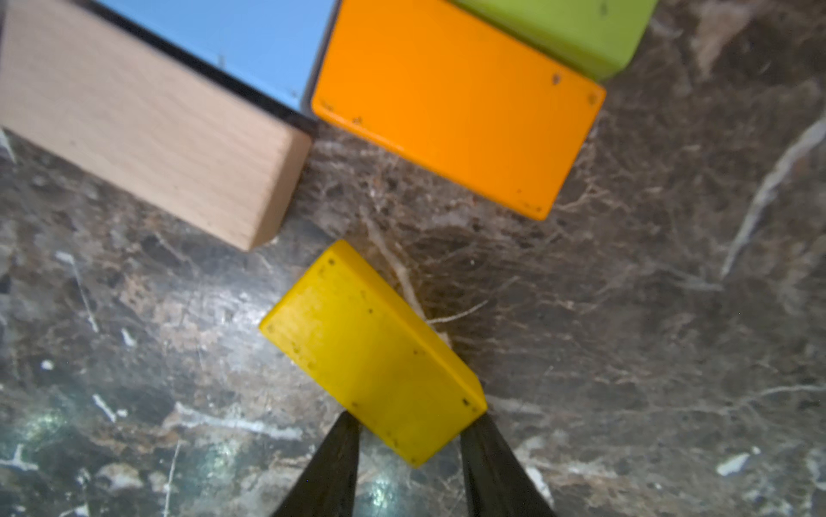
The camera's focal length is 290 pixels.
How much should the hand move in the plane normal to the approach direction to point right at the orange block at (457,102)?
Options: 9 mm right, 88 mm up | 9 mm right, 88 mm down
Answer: 9 mm right, 88 mm up
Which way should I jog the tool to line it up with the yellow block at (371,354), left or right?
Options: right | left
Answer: left
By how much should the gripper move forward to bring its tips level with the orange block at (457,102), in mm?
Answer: 6 mm
